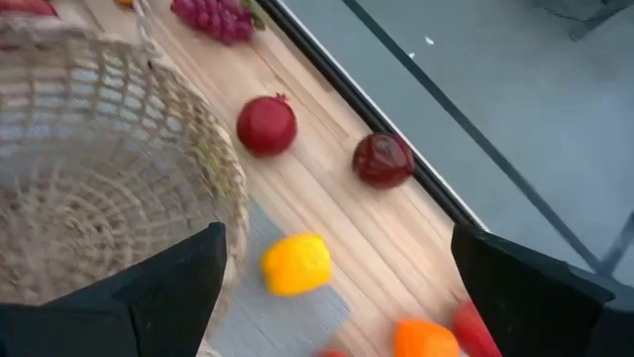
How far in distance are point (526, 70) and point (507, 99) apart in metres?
0.310

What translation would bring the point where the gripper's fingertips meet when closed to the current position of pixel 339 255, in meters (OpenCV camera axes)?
(0.024, 0.085, 0.335)

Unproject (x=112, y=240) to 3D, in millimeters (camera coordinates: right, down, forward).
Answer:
(-241, 71, 380)

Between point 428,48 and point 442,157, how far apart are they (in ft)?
2.166

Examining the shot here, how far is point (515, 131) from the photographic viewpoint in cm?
181.5

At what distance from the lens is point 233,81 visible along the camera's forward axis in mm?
493

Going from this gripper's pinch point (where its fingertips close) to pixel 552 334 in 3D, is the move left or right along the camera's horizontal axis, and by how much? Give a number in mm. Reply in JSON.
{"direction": "right", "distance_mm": 40}

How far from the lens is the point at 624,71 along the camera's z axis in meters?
2.302

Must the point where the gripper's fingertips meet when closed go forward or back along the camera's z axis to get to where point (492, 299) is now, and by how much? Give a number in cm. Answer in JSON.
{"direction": "back", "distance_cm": 2.3}

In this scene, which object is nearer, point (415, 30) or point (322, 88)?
point (322, 88)

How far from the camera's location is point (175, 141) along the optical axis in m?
0.396

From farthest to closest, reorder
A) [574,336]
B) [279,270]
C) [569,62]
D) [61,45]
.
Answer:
[569,62] > [279,270] > [61,45] > [574,336]

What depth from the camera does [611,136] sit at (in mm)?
2045

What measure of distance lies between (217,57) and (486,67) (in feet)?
6.160

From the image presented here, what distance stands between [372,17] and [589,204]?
5.311 ft

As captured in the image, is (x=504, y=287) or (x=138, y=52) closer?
(x=504, y=287)

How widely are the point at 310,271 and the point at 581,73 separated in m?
2.665

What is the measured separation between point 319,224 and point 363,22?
1.600 m

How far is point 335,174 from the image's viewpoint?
0.483 m

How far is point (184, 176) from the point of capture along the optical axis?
0.416 m

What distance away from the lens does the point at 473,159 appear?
166.2 cm

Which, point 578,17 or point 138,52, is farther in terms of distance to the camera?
point 578,17

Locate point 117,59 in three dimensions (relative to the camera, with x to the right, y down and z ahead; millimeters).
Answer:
(-180, -110, 291)

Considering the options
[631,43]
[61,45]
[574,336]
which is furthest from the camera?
[631,43]

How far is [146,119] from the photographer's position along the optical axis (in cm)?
38.5

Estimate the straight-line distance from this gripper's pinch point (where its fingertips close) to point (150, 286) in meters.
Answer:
0.062

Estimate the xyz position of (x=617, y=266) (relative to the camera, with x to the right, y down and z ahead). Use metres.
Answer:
(1.616, 0.457, 1.697)
